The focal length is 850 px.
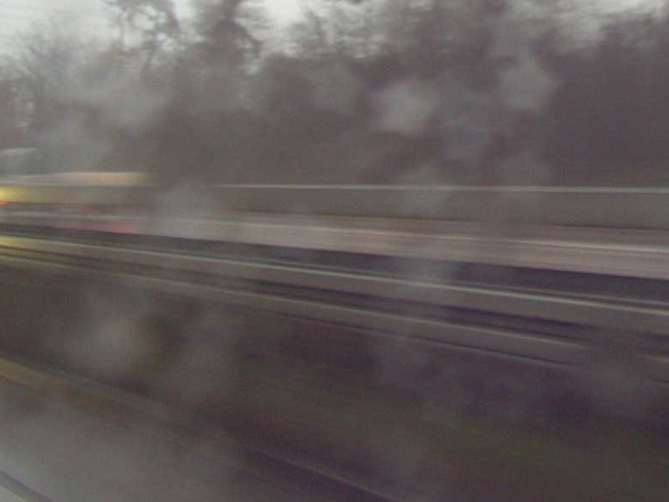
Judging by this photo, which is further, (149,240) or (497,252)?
(149,240)

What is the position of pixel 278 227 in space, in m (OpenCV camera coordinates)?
(-0.38, -0.17, 6.23)

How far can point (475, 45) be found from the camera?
48.2 m

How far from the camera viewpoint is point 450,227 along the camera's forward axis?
15.4ft

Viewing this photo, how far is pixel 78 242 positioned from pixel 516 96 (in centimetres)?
589

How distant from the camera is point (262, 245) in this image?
279 inches

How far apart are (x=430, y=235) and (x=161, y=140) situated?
184 ft

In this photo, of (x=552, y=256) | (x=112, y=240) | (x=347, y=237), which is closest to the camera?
(x=552, y=256)

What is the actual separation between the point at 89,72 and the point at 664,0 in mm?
55121

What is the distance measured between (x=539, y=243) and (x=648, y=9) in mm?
61923

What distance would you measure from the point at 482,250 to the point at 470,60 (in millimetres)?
45369

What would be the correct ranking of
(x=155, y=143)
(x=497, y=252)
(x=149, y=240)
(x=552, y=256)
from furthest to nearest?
(x=155, y=143), (x=149, y=240), (x=497, y=252), (x=552, y=256)

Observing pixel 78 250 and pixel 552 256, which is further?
pixel 78 250

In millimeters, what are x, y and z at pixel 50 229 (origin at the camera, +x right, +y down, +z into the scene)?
(-2862, -249, 9385)

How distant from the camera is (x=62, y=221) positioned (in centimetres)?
903

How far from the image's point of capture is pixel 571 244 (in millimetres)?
4031

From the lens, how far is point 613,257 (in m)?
4.08

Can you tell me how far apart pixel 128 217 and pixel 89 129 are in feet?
198

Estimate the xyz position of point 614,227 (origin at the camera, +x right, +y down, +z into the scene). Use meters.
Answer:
(1.35, -0.10, 3.97)

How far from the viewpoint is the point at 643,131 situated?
3721 mm

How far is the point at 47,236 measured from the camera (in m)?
9.28

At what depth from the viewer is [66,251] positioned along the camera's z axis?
8056 millimetres

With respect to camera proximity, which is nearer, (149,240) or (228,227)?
(228,227)
